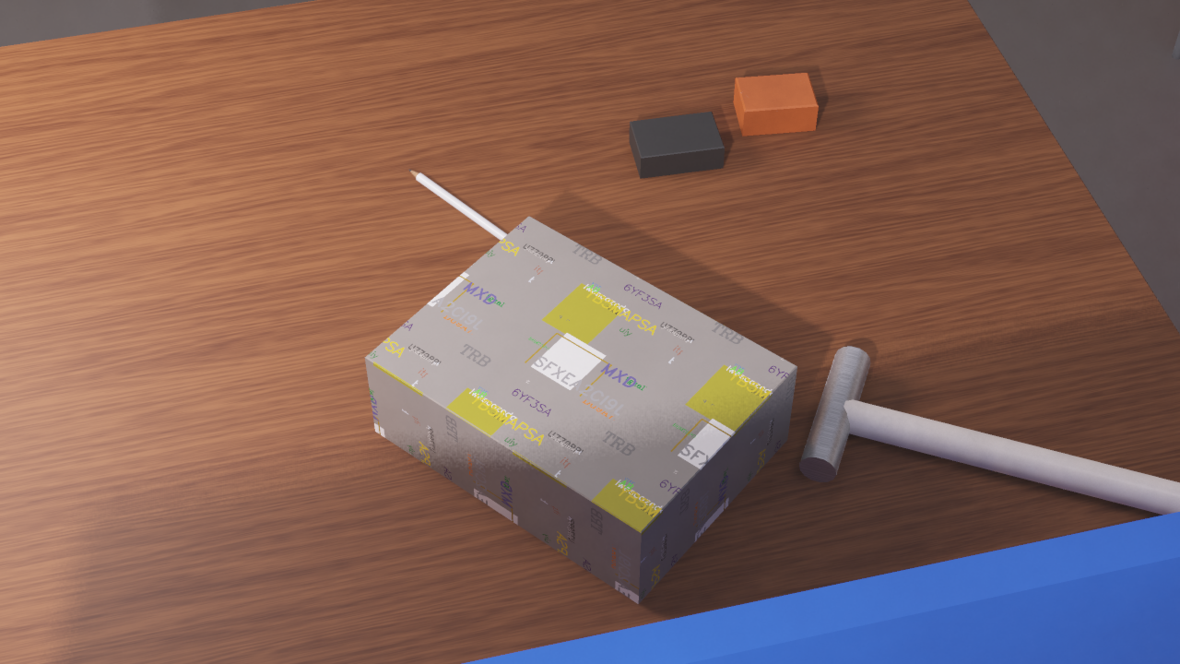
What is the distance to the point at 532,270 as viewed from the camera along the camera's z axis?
4.171 ft

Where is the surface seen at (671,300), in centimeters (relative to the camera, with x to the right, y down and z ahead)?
(5.8, -2.3, 125.2)

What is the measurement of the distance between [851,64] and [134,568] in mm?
766

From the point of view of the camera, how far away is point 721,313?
53.41 inches

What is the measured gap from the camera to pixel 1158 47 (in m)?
2.99

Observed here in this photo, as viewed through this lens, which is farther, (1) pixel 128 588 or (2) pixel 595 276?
(2) pixel 595 276

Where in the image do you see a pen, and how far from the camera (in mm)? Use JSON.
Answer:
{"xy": [459, 205], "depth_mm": 1427}

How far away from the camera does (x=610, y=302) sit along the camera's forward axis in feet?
4.10

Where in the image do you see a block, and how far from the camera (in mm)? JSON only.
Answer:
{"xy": [775, 104], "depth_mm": 1476}

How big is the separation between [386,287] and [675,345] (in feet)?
0.89

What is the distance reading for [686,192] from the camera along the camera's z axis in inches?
56.99

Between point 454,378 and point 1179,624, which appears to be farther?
point 454,378

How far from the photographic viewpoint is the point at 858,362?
1290 mm

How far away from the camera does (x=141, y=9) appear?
3.05 m

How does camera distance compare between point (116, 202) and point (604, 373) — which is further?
point (116, 202)

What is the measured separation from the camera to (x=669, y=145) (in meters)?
1.45

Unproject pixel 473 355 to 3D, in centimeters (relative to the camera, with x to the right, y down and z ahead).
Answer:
(-8.1, 1.6, 121.6)

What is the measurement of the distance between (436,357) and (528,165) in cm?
30.4

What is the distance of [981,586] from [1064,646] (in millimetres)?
66
